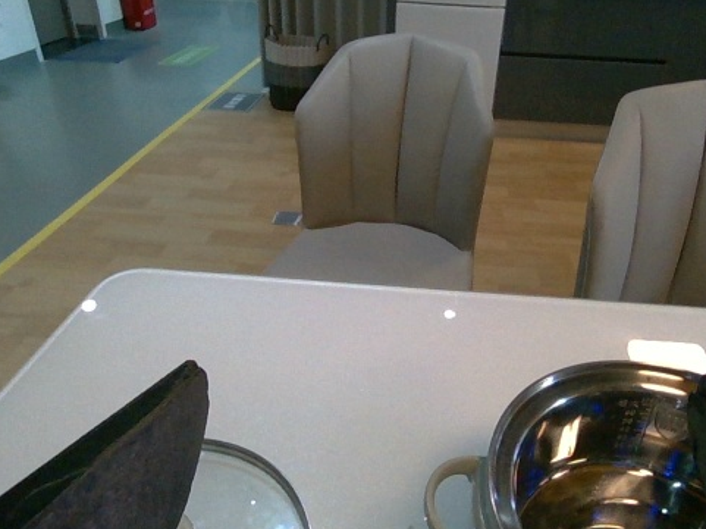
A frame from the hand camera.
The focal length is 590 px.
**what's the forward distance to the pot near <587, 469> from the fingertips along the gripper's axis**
Roughly 21.8 cm.

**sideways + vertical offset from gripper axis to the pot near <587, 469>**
Right: 13.5 cm, down: 27.5 cm.

